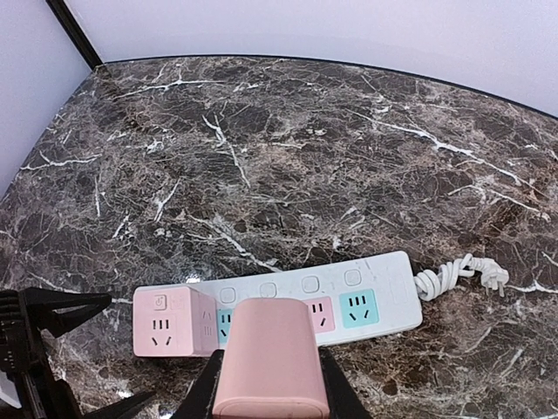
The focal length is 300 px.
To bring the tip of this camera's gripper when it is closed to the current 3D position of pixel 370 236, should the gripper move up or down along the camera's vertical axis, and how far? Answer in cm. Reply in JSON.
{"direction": "up", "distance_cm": 2.2}

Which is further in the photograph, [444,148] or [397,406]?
[444,148]

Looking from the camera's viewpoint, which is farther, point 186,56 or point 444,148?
point 186,56

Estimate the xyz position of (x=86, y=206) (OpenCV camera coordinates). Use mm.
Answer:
(-299, -6, 424)

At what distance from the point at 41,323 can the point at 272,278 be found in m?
0.23

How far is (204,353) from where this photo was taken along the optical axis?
23.3 centimetres

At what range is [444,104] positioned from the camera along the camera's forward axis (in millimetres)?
398

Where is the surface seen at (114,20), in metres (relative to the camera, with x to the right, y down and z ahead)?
(-0.375, -0.455, 0.551)

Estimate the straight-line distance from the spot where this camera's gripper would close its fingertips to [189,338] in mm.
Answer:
149

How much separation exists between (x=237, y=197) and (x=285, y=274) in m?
0.13

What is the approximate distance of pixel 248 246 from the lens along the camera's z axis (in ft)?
1.13

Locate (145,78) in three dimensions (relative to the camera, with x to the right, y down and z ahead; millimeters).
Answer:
(-270, -282, 563)

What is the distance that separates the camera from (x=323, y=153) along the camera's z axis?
0.39 metres

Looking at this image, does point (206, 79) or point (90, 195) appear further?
point (206, 79)

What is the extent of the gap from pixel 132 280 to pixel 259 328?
32.6 centimetres

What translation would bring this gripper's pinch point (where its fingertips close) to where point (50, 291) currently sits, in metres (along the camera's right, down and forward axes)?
(-0.189, 0.017, 0.107)

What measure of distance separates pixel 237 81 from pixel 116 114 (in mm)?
254

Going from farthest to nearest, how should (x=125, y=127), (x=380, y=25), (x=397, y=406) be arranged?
(x=125, y=127) → (x=380, y=25) → (x=397, y=406)

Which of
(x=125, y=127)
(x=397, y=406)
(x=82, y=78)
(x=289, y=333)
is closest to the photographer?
(x=289, y=333)

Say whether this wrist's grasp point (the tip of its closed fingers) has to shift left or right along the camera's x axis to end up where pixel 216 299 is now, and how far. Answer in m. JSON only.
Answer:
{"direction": "left", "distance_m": 0.055}

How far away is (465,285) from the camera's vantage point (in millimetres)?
277

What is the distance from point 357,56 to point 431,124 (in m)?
0.19

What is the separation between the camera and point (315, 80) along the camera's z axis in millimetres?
460

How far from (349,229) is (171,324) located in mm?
215

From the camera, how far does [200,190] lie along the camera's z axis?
39.4 cm

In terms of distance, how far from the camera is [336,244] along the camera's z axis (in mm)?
328

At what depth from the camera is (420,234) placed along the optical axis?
0.32 meters
